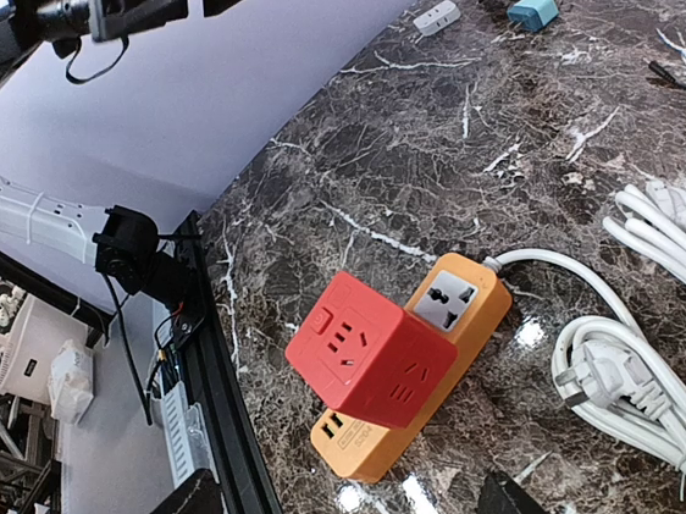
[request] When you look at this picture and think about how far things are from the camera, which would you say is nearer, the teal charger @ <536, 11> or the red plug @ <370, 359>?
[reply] red plug
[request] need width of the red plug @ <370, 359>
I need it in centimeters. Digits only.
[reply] 5.7
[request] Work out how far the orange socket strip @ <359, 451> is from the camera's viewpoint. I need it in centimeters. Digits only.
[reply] 24.0
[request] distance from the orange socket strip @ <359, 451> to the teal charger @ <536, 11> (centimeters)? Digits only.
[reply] 45.3
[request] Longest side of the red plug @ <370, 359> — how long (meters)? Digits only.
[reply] 0.080
